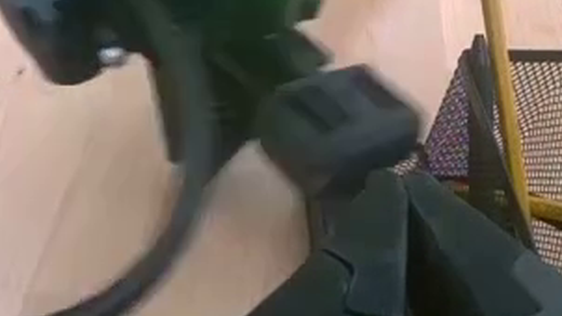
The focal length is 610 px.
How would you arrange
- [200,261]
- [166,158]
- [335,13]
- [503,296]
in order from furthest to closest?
1. [335,13]
2. [166,158]
3. [200,261]
4. [503,296]

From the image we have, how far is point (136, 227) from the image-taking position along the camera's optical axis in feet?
0.918

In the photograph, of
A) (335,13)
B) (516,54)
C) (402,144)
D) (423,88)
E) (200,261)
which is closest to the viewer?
(402,144)

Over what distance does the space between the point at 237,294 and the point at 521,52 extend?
0.155 meters

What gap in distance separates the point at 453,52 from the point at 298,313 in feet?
1.086

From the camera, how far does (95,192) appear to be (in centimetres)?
28.8

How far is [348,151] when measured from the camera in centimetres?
18.1

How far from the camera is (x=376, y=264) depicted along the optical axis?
0.071 meters

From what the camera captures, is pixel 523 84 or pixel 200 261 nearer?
pixel 523 84

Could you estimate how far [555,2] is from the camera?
405 millimetres

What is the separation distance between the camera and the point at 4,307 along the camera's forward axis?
25.6 centimetres

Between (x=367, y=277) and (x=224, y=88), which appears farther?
(x=224, y=88)

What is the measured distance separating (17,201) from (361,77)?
0.169m

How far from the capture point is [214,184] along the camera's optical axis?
0.294 meters

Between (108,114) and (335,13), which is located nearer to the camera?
(108,114)

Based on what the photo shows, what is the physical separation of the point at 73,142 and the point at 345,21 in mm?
173

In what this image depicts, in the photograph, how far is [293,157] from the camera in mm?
185

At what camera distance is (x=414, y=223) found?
8.6 centimetres

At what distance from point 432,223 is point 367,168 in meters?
0.107

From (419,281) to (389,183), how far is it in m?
0.017

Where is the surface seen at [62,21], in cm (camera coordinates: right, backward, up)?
(-5.8, -16.6, 3.7)

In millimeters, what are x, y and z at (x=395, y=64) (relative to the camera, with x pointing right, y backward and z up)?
(69, -352, 56)

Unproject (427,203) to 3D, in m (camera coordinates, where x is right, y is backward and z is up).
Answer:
(0.022, -0.089, -0.007)
